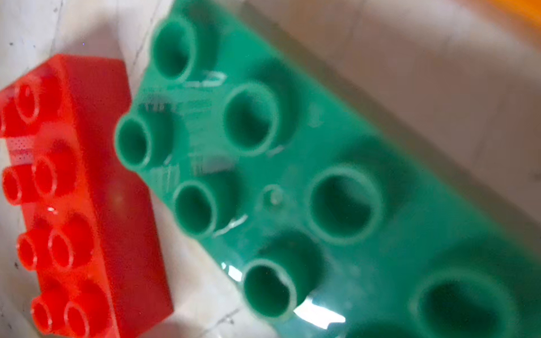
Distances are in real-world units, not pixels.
What distance separates the point at (90, 103) from the point at (508, 275)? A rough figure will do. 8 centimetres
Estimate depth: the point at (379, 257). A rough figure will do. 5 centimetres
Measure how far the point at (212, 33) and the point at (84, 200) are from each other. A rough figure will do. 5 centimetres
What distance is the point at (446, 232) from the camera at? A rough figure will do. 5 centimetres
How far back from the lens is the point at (241, 257)? A rough figure will do. 6 centimetres
Estimate the extra distance from the camera to the point at (90, 103) compared with the point at (508, 275). A rough figure will do. 4 centimetres
i need the depth for the point at (212, 33)
A rough figure will do. 6 centimetres
How far do you reckon the point at (379, 257) is from the point at (241, 257)? A rough figure will do. 2 centimetres
